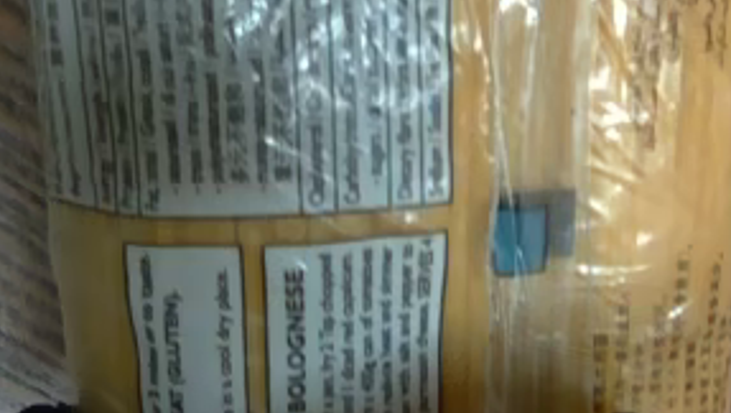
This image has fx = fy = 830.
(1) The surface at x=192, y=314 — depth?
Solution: 0.078 m
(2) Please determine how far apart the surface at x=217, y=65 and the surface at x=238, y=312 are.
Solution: 0.023 m
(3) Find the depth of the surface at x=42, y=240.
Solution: 0.106 m
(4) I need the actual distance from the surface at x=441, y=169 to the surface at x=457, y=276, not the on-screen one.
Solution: 0.011 m
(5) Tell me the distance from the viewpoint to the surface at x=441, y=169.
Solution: 0.079 m
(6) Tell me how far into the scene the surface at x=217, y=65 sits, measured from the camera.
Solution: 0.071 m
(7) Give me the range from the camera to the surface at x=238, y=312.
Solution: 0.079 m
